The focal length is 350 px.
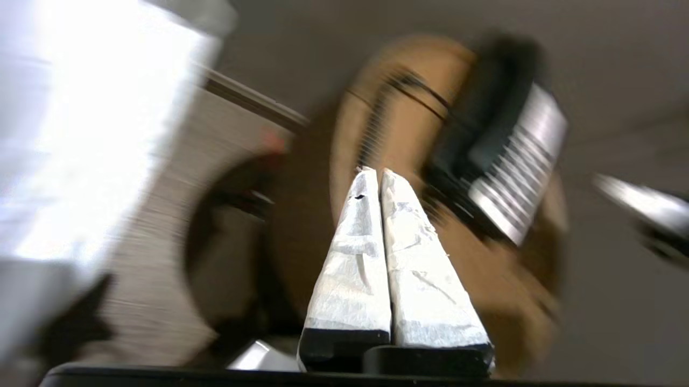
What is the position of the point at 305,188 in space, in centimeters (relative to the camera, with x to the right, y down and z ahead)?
(-3.9, -0.9, 33.8)

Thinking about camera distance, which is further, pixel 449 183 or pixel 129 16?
pixel 449 183

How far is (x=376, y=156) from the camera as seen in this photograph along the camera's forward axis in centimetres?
33.7

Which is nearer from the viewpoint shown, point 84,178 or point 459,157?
point 84,178

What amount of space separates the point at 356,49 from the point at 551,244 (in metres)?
0.44

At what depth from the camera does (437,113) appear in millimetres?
379

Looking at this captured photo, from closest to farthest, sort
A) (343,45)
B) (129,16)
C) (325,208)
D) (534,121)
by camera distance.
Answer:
(129,16) → (325,208) → (534,121) → (343,45)

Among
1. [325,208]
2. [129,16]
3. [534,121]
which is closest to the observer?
[129,16]

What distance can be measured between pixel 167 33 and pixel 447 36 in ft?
1.54

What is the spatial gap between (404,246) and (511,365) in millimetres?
422

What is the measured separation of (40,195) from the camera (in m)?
0.19

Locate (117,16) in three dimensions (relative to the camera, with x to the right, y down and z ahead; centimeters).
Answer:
(-11.7, -9.2, 17.8)

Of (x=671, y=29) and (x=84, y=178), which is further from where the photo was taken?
(x=671, y=29)

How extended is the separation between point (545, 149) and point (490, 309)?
214 mm

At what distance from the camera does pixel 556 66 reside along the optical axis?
580 millimetres

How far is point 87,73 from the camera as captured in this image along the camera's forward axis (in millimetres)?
185

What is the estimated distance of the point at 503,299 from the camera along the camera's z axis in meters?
0.43

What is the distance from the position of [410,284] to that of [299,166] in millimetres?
286

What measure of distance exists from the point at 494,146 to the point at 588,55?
35.6 cm

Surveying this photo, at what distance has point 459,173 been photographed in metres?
0.34

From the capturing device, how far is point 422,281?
0.276 ft

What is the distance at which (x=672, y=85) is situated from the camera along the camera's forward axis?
589 mm

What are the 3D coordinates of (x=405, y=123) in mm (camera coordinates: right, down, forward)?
(62, -77, 364)
